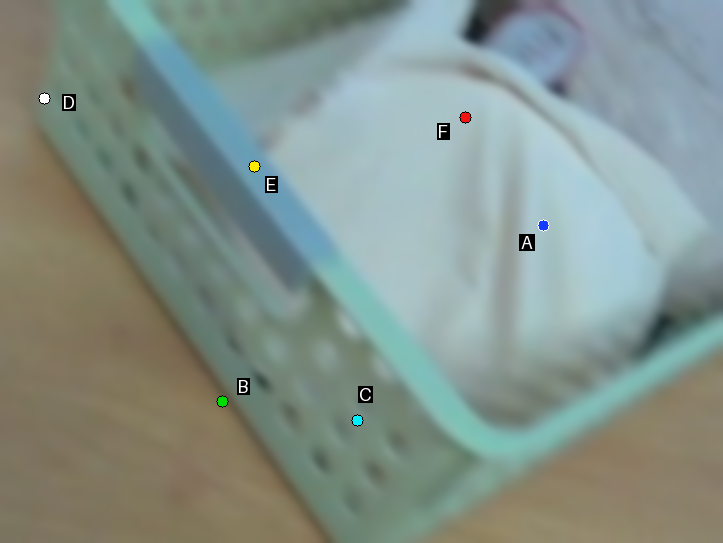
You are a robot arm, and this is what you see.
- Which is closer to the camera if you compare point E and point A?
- Point E
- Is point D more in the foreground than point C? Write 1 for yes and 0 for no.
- 0
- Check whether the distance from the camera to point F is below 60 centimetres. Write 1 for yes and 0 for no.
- 1
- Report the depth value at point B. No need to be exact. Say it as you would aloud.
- Thirty-two centimetres
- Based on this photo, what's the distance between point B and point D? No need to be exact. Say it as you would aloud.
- Twelve centimetres
